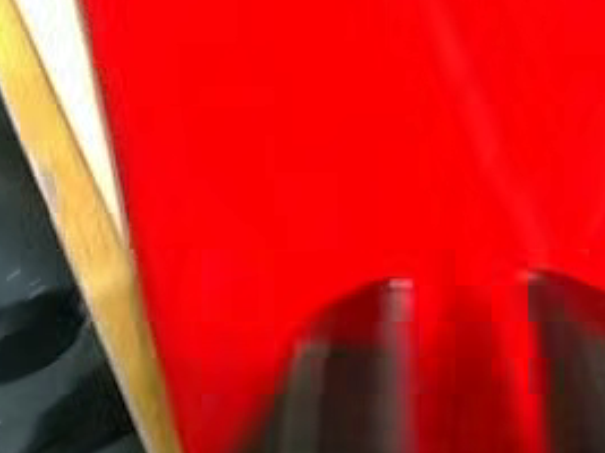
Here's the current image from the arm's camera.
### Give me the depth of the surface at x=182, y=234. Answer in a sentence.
Looking through the camera, the surface at x=182, y=234 is about 0.127 m away.

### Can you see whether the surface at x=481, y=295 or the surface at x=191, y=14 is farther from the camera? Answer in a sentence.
From the camera's viewpoint, the farther of the surface at x=481, y=295 and the surface at x=191, y=14 is the surface at x=191, y=14.

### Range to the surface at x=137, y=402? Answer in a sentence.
The distance between the camera and the surface at x=137, y=402 comes out to 0.124 m.

